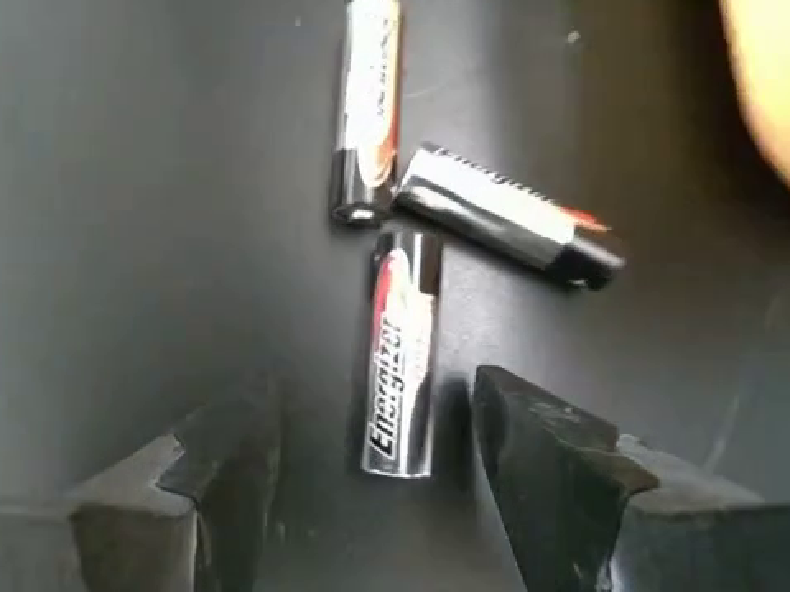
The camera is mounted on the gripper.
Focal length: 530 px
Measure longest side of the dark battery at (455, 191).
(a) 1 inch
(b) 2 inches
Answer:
b
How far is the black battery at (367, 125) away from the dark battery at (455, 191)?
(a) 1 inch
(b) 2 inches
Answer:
a
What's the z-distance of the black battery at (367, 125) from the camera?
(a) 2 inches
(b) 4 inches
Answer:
b
